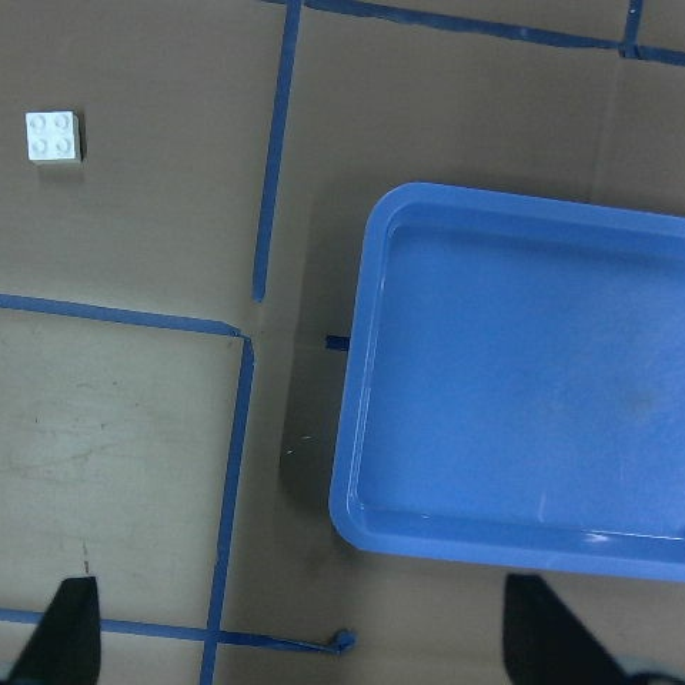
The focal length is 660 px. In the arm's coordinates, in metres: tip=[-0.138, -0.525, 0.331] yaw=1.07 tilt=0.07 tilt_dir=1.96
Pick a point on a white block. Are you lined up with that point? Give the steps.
White block: at (52, 132)
Where the gripper would land: (253, 396)
Error right in the picture ≈ -0.138 m
Error up in the picture ≈ 0.192 m
Picture right, in the arm's axes = (cos(yaw), sin(yaw)) = (cos(1.07), sin(1.07)) = (0.480, 0.877)
Picture up, in the arm's axes = (-sin(yaw), cos(yaw)) = (-0.877, 0.480)
Move = error right × picture right + error up × picture up = -0.138 × (0.480, 0.877) + 0.192 × (-0.877, 0.480) = (-0.235, -0.029) m
New position = tip + move = (-0.138, -0.525) + (-0.235, -0.029) = (-0.373, -0.554) m
Length of the move = √((-0.235)² + (-0.029)²) = 0.237 m
Lined up (within 0.02 m)? 0.237 ≥ 0.02, so no
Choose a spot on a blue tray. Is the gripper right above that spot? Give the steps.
Blue tray: at (524, 424)
Where the gripper would land: (253, 396)
Error right in the picture ≈ 0.206 m
Error up in the picture ≈ -0.026 m
Picture right, in the arm's axes = (cos(yaw), sin(yaw)) = (cos(1.07), sin(1.07)) = (0.480, 0.877)
Picture up, in the arm's axes = (-sin(yaw), cos(yaw)) = (-0.877, 0.480)
Move = error right × picture right + error up × picture up = 0.206 × (0.480, 0.877) + (-0.026) × (-0.877, 0.480) = (0.122, 0.168) m
New position = tip + move = (-0.138, -0.525) + (0.122, 0.168) = (-0.016, -0.357) m
Length of the move = √(0.122² + 0.168²) = 0.208 m
Lined up (within 0.02 m)? 0.208 ≥ 0.02, so no
